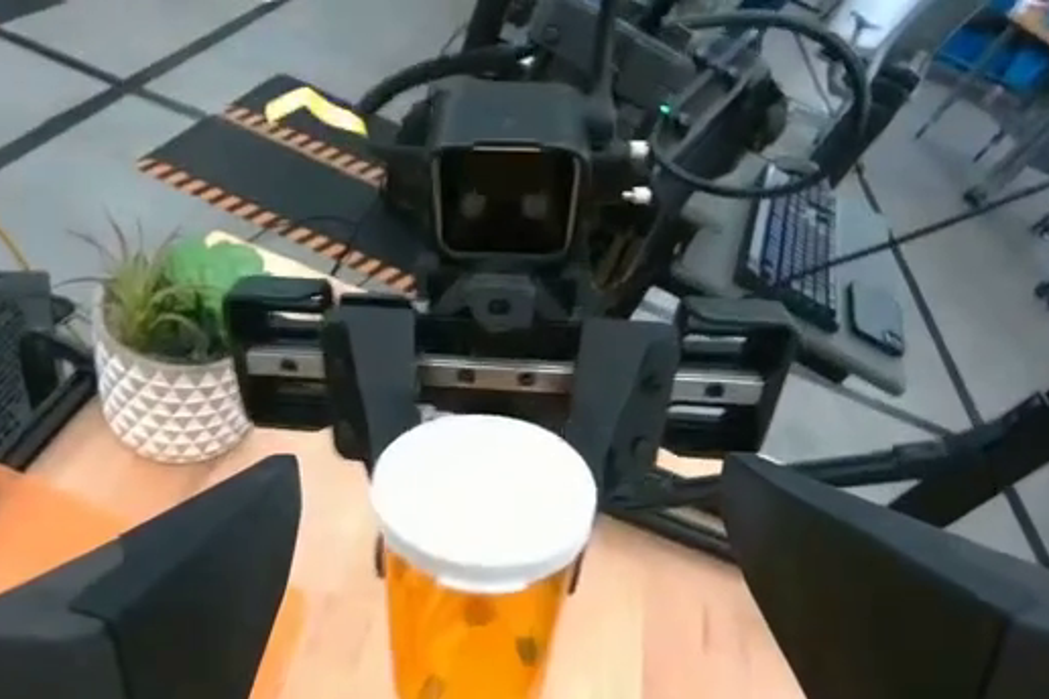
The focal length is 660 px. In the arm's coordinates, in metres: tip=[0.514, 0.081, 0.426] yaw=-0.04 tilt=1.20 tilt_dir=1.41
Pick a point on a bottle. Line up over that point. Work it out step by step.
Bottle: at (480, 559)
Spot straight below the gripper: (489, 529)
Gap right in the picture ≈ -0.002 m
Gap up in the picture ≈ -0.006 m
Picture right, in the arm's axes = (cos(yaw), sin(yaw)) = (cos(-0.04), sin(-0.04)) = (0.999, -0.040)
Picture up, in the arm's axes = (-sin(yaw), cos(yaw)) = (0.040, 0.999)
Move = gap right × picture right + gap up × picture up = -0.002 × (0.999, -0.040) + (-0.006) × (0.040, 0.999) = (-0.002, -0.006) m
New position = tip + move = (0.514, 0.081) + (-0.002, -0.006) = (0.512, 0.075) m
Distance to move = √((-0.002)² + (-0.006)²) = 0.006 m
Lined up to begin with (within 0.02 m)? 0.006 < 0.02, so yes
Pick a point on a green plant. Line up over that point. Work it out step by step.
Green plant: at (173, 366)
Spot straight below the gripper: (489, 529)
Gap right in the picture ≈ -0.136 m
Gap up in the picture ≈ 0.281 m
Picture right, in the arm's axes = (cos(yaw), sin(yaw)) = (cos(-0.04), sin(-0.04)) = (0.999, -0.040)
Picture up, in the arm's axes = (-sin(yaw), cos(yaw)) = (0.040, 0.999)
Move = gap right × picture right + gap up × picture up = -0.136 × (0.999, -0.040) + 0.281 × (0.040, 0.999) = (-0.125, 0.286) m
New position = tip + move = (0.514, 0.081) + (-0.125, 0.286) = (0.389, 0.367) m
Distance to move = √((-0.125)² + 0.286²) = 0.312 m
Lined up to begin with (within 0.02 m)? 0.312 ≥ 0.02, so no
